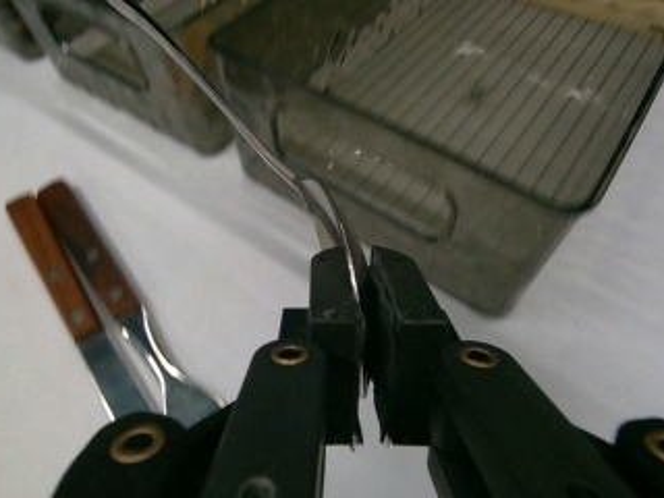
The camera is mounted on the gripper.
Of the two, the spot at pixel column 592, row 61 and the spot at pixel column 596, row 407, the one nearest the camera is the spot at pixel column 596, row 407.
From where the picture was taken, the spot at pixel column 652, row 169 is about 235 mm away.
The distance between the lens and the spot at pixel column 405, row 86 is 278 mm.
